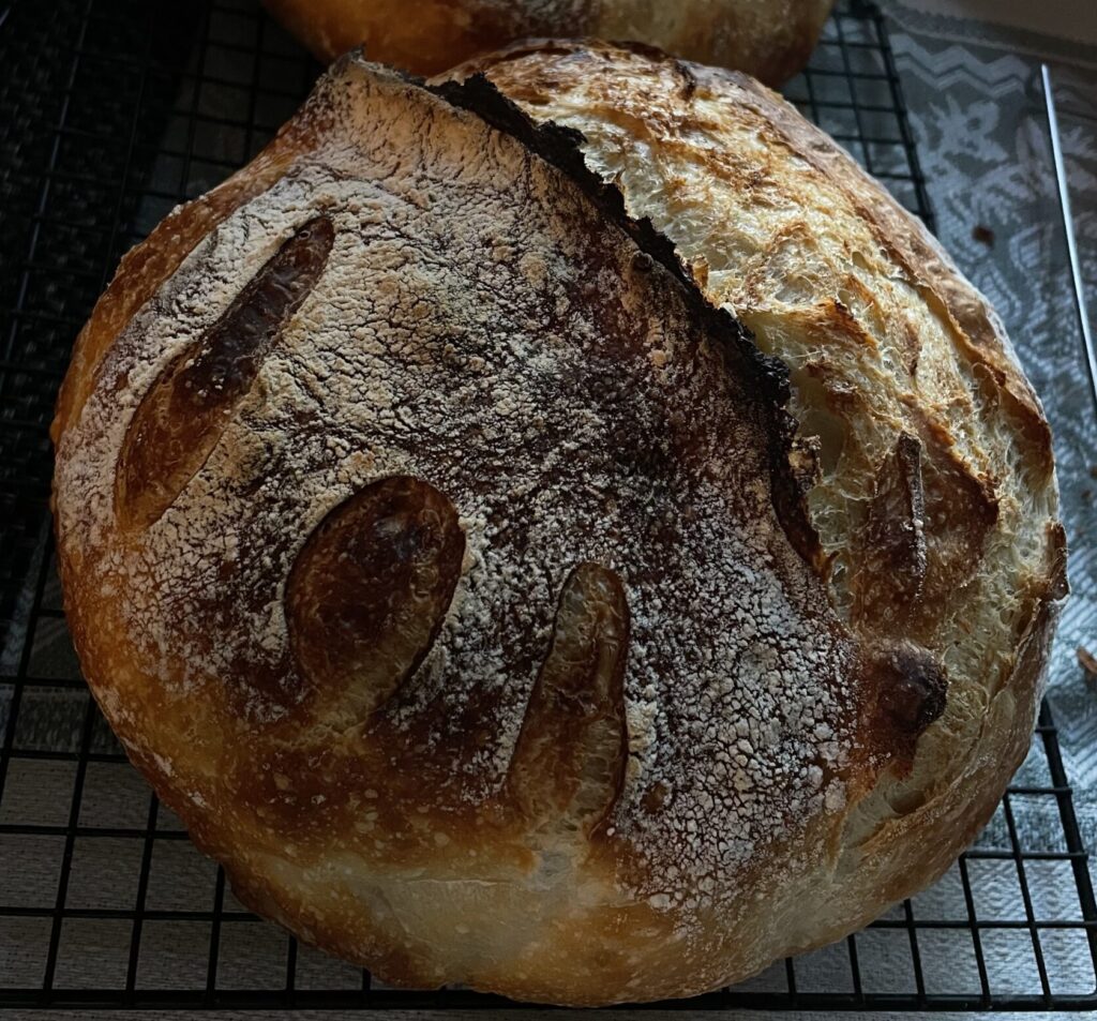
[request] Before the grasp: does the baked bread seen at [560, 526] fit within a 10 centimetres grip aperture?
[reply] No.
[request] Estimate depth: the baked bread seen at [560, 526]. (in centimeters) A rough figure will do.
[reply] About 41 centimetres.
